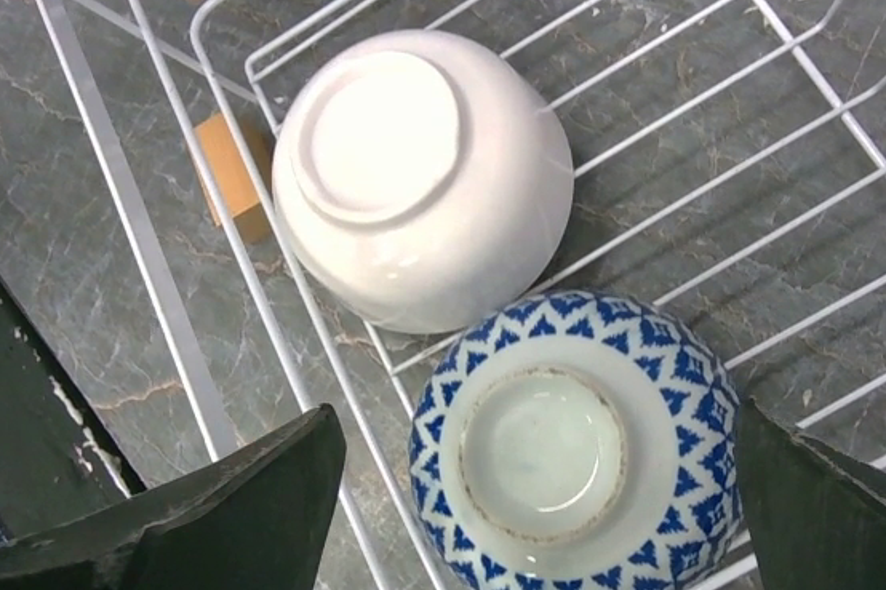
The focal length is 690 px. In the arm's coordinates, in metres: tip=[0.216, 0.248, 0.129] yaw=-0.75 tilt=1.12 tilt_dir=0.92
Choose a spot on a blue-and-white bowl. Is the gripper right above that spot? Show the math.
Blue-and-white bowl: pixel (573, 435)
Spot straight below the gripper: (565, 435)
Error right in the picture ≈ 0.003 m
Error up in the picture ≈ 0.000 m
Picture right, in the arm's axes = (cos(yaw), sin(yaw)) = (cos(-0.75), sin(-0.75)) = (0.732, -0.682)
Picture up, in the arm's axes = (-sin(yaw), cos(yaw)) = (0.682, 0.732)
Move = error right × picture right + error up × picture up = 0.003 × (0.732, -0.682) + 0.000 × (0.682, 0.732) = (0.002, -0.002) m
Goal = tip + move = (0.216, 0.248) + (0.002, -0.002) = (0.218, 0.246) m
Distance to move = √(0.002² + (-0.002)²) = 0.003 m
Lined up (within 0.02 m)? 0.003 < 0.02, so yes
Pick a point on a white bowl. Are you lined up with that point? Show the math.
White bowl: pixel (421, 155)
Spot straight below the gripper: (565, 435)
Error right in the picture ≈ -0.045 m
Error up in the picture ≈ 0.088 m
Picture right, in the arm's axes = (cos(yaw), sin(yaw)) = (cos(-0.75), sin(-0.75)) = (0.732, -0.682)
Picture up, in the arm's axes = (-sin(yaw), cos(yaw)) = (0.682, 0.732)
Move = error right × picture right + error up × picture up = -0.045 × (0.732, -0.682) + 0.088 × (0.682, 0.732) = (0.027, 0.095) m
Goal = tip + move = (0.216, 0.248) + (0.027, 0.095) = (0.243, 0.343) m
Distance to move = √(0.027² + 0.095²) = 0.099 m
Lined up (within 0.02 m)? 0.099 ≥ 0.02, so no
